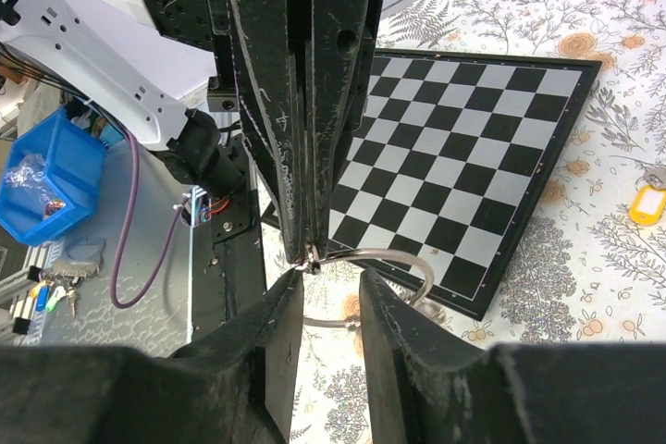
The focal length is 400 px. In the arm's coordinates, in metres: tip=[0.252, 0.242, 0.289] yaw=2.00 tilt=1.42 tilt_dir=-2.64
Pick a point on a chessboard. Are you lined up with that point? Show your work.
Chessboard: at (461, 136)
Where the gripper would land if it went straight down: (466, 386)
Offset right in the picture ≈ 0.042 m
Offset up in the picture ≈ 0.269 m
Picture right, in the arm's axes = (cos(yaw), sin(yaw)) = (cos(2.00), sin(2.00)) = (-0.416, 0.909)
Picture up, in the arm's axes = (-sin(yaw), cos(yaw)) = (-0.909, -0.416)
Move = offset right × picture right + offset up × picture up = 0.042 × (-0.416, 0.909) + 0.269 × (-0.909, -0.416) = (-0.262, -0.074) m
New position = tip + move = (0.252, 0.242) + (-0.262, -0.074) = (-0.010, 0.168) m
Length of the move = √((-0.262)² + (-0.074)²) = 0.272 m
Lined up (within 0.02 m)? 0.272 ≥ 0.02, so no
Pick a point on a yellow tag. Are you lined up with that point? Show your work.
Yellow tag: at (648, 205)
Where the gripper would land if it went straight down: (466, 386)
Offset right in the picture ≈ 0.188 m
Offset up in the picture ≈ 0.141 m
Picture right, in the arm's axes = (cos(yaw), sin(yaw)) = (cos(2.00), sin(2.00)) = (-0.416, 0.909)
Picture up, in the arm's axes = (-sin(yaw), cos(yaw)) = (-0.909, -0.416)
Move = offset right × picture right + offset up × picture up = 0.188 × (-0.416, 0.909) + 0.141 × (-0.909, -0.416) = (-0.206, 0.112) m
New position = tip + move = (0.252, 0.242) + (-0.206, 0.112) = (0.046, 0.354) m
Length of the move = √((-0.206)² + 0.112²) = 0.234 m
Lined up (within 0.02 m)? 0.234 ≥ 0.02, so no
